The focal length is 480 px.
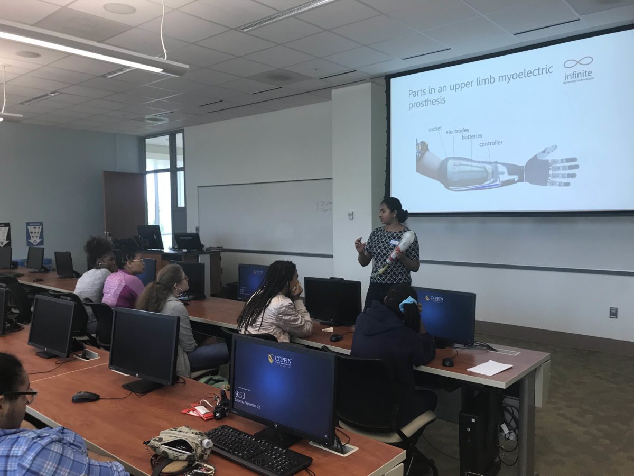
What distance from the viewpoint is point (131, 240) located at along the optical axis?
905cm

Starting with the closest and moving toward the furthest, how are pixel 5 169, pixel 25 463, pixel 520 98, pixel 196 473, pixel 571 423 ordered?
1. pixel 25 463
2. pixel 196 473
3. pixel 571 423
4. pixel 520 98
5. pixel 5 169

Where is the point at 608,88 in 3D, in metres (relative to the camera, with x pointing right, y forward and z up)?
(2.75, 4.53, 1.41)

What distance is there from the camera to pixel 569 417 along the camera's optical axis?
356 cm

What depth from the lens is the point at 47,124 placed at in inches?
358

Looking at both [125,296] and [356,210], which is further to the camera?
[356,210]

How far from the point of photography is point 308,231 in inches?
302

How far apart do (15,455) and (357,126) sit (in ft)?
18.3

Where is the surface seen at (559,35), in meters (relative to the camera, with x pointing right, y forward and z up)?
(2.38, 4.72, 1.99)

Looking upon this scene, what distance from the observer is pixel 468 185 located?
5.46m

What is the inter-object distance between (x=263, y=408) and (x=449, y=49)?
176 inches

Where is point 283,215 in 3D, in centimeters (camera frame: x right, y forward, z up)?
(-55, 800, 37)

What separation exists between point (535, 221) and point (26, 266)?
7.58 metres

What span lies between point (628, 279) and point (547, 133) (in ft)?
5.51

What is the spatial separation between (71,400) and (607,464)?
307cm

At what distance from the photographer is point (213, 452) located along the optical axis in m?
1.77

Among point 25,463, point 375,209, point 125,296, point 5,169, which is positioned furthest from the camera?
point 5,169

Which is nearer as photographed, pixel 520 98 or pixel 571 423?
pixel 571 423

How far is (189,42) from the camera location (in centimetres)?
477

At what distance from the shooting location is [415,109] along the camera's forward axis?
5773 millimetres

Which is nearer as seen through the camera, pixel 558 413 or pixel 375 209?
pixel 558 413

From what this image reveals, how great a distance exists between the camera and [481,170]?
5344mm

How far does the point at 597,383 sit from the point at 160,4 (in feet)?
16.0
